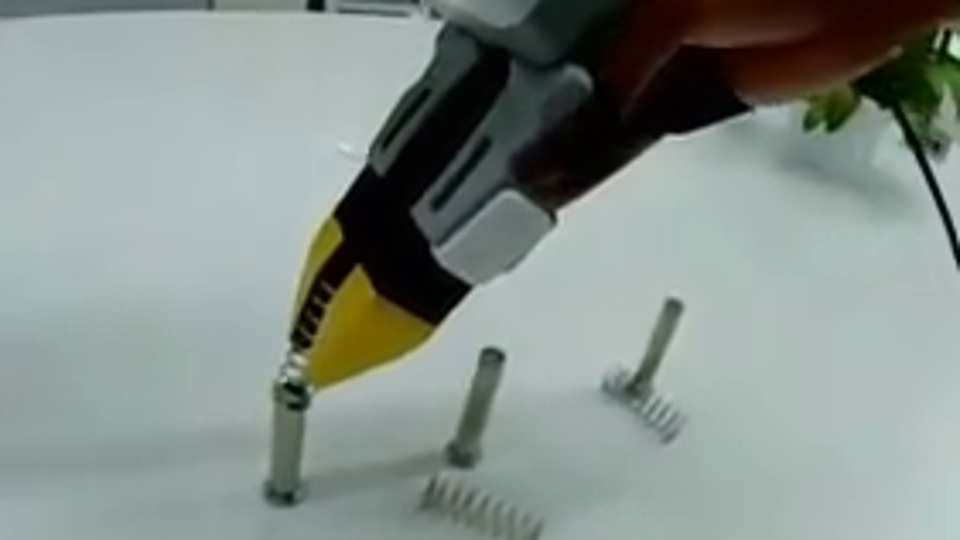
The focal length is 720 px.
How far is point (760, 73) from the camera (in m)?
0.20
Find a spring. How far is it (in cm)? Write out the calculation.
Position in the image: (449, 493)
Edge pixels: (425, 486), (541, 536)
Size in the image = sqrt((541 - 425)^2 + (536 - 486)^2) = 126 px
Real size ≈ 5.3 cm
Depth = focal length * real size / size in the image = 720 * 5.3 / 126 = 30.3 cm
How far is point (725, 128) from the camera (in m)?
0.96
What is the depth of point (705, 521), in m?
0.31
